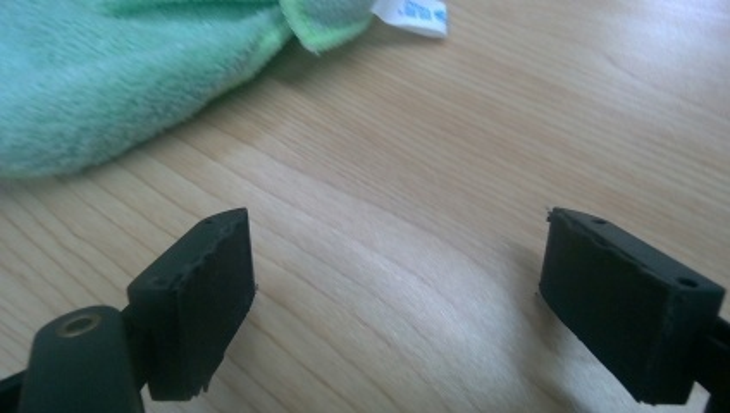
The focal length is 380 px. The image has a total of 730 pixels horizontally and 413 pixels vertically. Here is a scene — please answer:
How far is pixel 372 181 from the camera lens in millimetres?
119

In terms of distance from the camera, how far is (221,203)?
0.388 ft

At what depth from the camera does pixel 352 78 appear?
0.139 metres

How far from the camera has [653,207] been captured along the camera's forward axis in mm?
109

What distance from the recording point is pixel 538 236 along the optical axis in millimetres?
107

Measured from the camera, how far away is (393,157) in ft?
0.402

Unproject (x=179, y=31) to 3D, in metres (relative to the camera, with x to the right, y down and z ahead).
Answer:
(-0.071, -0.067, 0.142)

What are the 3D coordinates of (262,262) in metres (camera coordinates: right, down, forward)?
(-0.029, 0.016, 0.108)

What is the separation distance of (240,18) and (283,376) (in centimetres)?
12.8

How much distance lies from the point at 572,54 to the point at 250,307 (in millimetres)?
142

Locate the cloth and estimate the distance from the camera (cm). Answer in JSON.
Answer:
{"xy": [111, 78], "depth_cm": 11.9}

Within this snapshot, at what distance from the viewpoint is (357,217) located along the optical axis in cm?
11.3

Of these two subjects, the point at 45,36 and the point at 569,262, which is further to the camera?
the point at 45,36

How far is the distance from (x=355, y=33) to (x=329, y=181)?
0.060 metres

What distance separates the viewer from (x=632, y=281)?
6.3 centimetres

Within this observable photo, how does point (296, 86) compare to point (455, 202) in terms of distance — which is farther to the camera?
point (296, 86)

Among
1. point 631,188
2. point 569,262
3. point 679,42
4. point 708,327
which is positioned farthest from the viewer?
point 679,42
